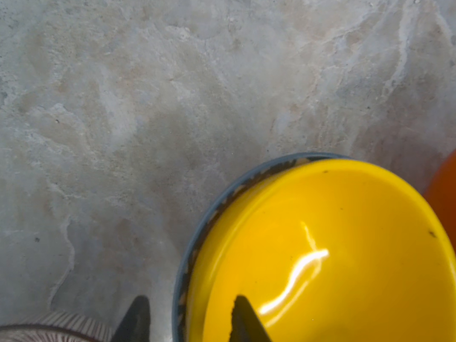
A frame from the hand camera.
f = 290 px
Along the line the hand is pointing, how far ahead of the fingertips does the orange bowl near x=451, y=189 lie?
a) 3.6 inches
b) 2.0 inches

b) 2.0 inches

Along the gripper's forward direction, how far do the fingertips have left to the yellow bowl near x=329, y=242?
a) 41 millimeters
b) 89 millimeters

a) 41 millimeters

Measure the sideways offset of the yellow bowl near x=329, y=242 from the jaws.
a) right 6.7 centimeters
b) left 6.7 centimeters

a) right 6.7 centimeters

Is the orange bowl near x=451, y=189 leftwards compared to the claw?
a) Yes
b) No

b) No

